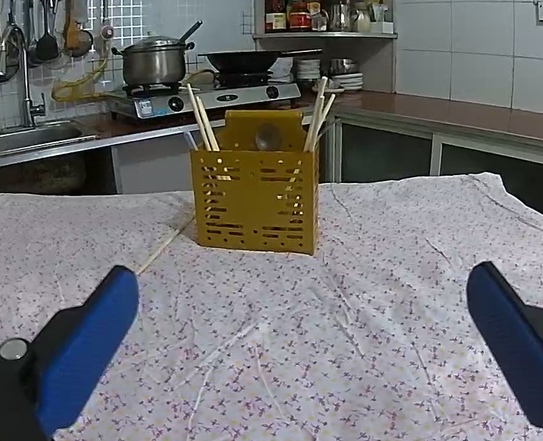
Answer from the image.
How far into the scene is the surface at x=137, y=113, counting from the camera? Measure in m. Answer in JSON.
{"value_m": 1.203}
camera to the surface at x=457, y=335 distance pls
Measure in m. Answer in JSON.
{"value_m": 0.332}
What is the distance between the camera and the surface at x=99, y=174? Measure in m. Answer in JSON.
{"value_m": 1.224}
i need the depth for the surface at x=512, y=377
Measure in m. Answer in JSON.
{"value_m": 0.077}
